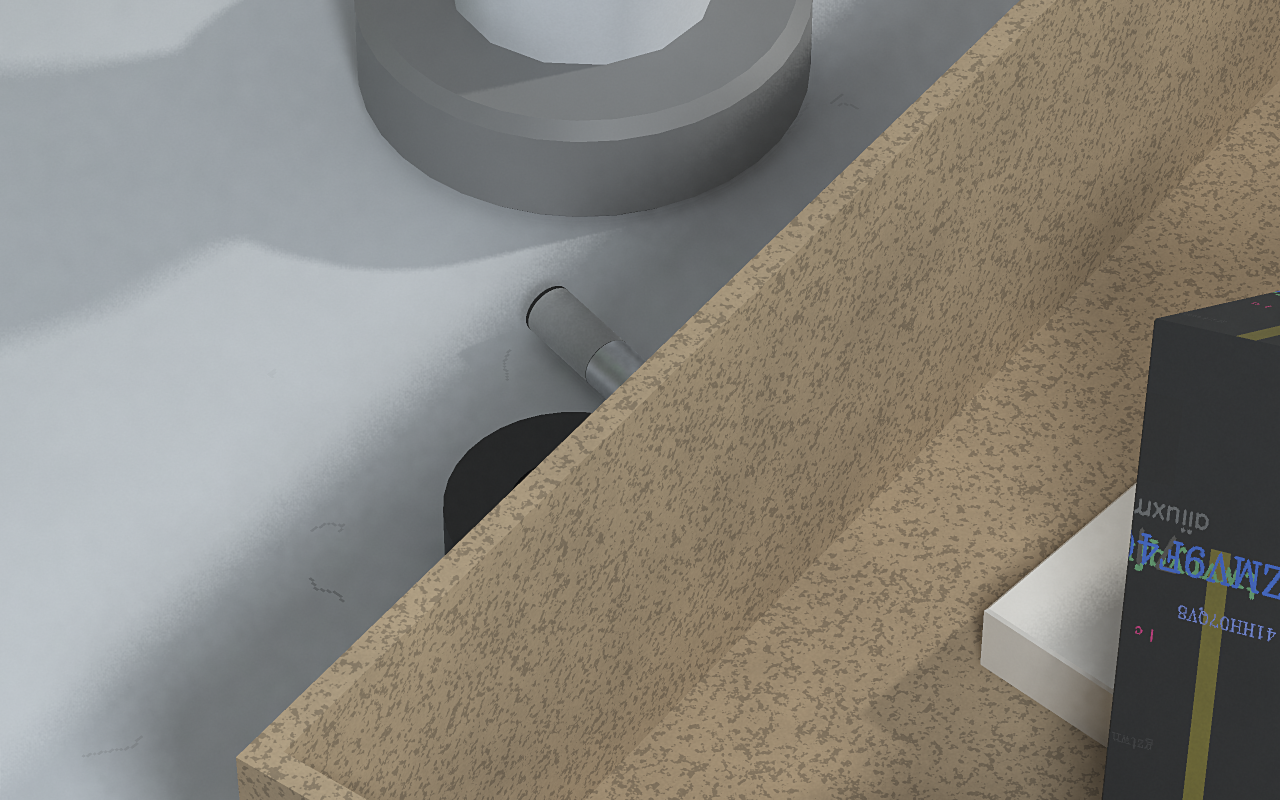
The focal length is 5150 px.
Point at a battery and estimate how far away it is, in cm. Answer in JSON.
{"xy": [582, 340], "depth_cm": 133.7}
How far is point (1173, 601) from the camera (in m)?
1.139
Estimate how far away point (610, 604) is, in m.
1.204
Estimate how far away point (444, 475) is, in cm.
132.1
